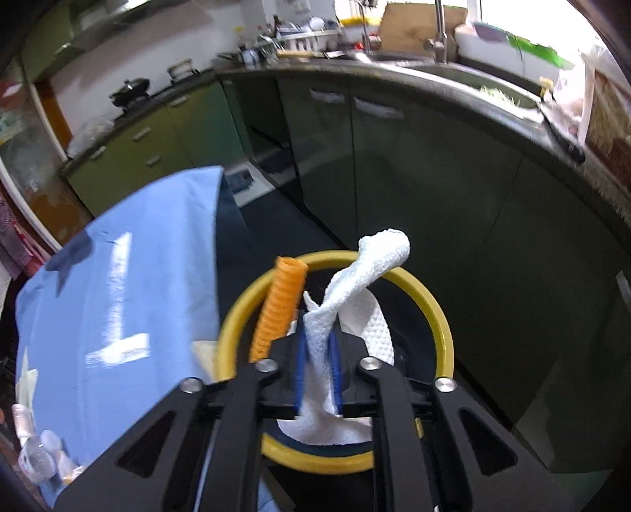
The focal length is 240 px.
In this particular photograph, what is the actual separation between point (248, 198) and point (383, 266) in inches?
57.88

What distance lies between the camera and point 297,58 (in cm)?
65.1

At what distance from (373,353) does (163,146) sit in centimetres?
174.4

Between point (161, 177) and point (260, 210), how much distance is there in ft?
2.694

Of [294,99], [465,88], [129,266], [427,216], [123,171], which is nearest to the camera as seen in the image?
[129,266]

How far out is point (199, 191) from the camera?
0.356m

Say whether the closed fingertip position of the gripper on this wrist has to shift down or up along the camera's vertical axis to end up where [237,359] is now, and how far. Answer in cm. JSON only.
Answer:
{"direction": "down", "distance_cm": 6.9}

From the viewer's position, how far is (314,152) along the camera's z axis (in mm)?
800

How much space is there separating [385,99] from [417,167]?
155 millimetres

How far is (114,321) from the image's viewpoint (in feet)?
0.698

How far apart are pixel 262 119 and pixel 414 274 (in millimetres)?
964

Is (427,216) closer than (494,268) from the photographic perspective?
No

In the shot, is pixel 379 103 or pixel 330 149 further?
pixel 330 149

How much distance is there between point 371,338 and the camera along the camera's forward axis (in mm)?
119

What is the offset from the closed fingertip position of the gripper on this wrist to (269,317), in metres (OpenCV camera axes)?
(-0.044, 0.020, 0.101)

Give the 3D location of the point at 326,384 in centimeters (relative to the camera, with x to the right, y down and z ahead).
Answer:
(0.6, 5.9, 10.4)

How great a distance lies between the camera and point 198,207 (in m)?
0.331

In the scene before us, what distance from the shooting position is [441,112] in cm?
30.8

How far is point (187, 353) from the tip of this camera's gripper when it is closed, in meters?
0.136

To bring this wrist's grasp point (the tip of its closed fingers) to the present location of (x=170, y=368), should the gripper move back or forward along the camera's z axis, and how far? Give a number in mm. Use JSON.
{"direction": "forward", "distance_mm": 47}

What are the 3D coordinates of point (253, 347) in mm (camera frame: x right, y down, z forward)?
(-60, 89, 229)

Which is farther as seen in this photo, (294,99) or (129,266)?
(294,99)

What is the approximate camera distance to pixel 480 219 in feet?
1.204

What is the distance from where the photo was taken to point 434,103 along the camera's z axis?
0.308 metres

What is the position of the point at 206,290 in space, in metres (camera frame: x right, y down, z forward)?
(-0.123, 0.035, 0.260)

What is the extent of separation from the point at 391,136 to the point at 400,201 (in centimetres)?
16.7

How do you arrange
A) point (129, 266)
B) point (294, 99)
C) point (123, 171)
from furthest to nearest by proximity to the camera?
point (123, 171) → point (294, 99) → point (129, 266)
